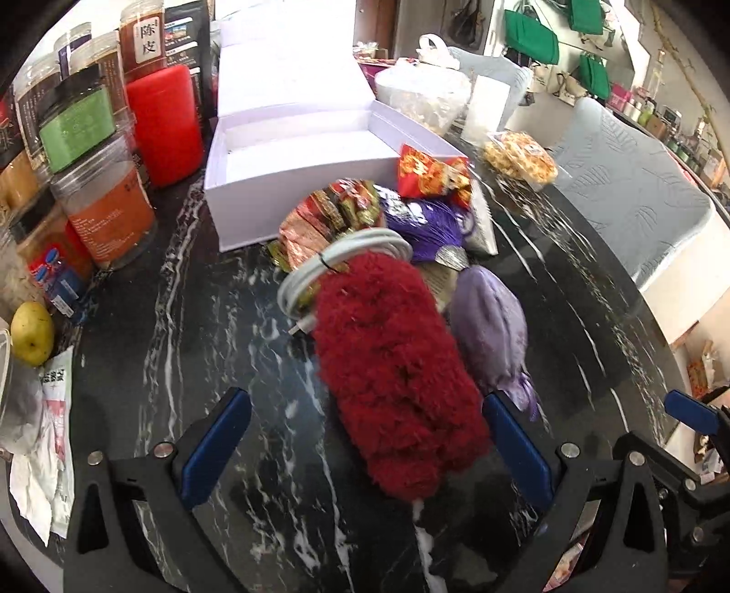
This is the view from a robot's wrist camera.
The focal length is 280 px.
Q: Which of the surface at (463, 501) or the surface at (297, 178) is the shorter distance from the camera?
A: surface at (463, 501)
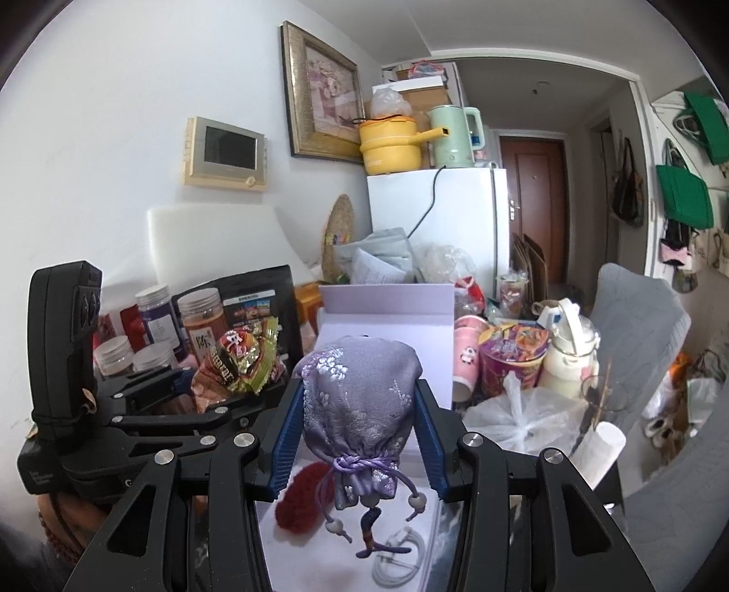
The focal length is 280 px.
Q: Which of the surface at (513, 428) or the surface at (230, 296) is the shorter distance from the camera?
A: surface at (513, 428)
